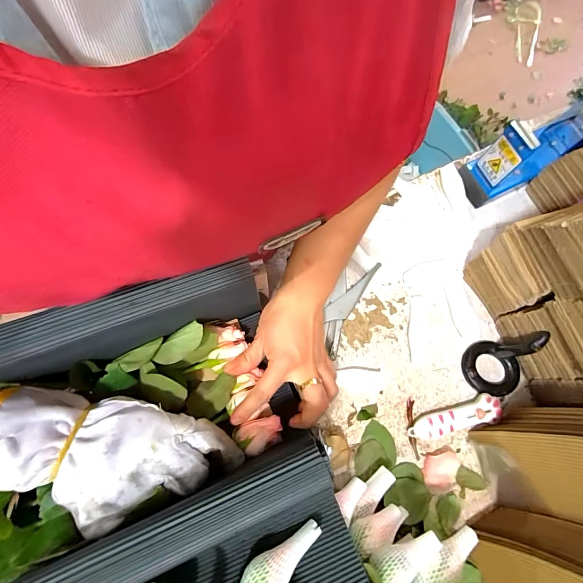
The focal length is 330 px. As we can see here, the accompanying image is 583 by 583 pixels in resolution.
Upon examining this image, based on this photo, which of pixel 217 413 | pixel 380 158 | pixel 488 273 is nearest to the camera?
pixel 380 158

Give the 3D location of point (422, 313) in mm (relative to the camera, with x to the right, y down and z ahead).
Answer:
(176, 29, 448)

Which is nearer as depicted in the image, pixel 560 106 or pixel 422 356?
pixel 422 356

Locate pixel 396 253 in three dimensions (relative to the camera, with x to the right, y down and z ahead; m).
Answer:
(0.147, -0.053, 0.465)

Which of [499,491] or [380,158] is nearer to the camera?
[380,158]

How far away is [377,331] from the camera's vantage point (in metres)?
0.441

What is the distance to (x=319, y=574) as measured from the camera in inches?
10.75

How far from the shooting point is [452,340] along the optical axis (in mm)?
438

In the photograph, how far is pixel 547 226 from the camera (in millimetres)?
302

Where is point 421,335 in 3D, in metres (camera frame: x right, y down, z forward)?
(0.171, 0.058, 0.437)

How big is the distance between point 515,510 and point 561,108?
2201 millimetres

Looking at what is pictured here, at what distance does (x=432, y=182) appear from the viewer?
49.9 centimetres

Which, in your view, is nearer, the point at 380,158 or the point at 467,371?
the point at 380,158

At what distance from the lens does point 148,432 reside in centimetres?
26.9

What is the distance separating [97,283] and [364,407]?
344 millimetres

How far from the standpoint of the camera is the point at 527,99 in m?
1.884

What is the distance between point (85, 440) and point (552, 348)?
468mm

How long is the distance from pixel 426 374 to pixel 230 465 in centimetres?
27.2

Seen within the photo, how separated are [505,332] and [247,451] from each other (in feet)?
1.150

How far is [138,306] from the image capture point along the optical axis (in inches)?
9.50

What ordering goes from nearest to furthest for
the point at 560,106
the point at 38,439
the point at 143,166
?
the point at 143,166
the point at 38,439
the point at 560,106

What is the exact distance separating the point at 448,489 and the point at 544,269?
0.893ft

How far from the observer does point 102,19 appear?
10.2 centimetres
